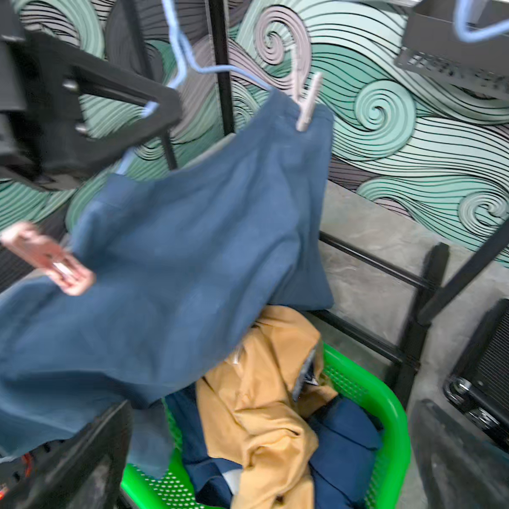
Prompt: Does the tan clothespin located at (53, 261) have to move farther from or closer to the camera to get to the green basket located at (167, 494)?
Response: Farther

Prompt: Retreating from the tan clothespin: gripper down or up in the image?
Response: Down

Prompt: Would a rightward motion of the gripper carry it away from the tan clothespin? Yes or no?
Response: Yes

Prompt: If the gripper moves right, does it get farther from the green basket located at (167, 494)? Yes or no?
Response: Yes

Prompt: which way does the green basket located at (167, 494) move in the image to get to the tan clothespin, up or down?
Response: Up

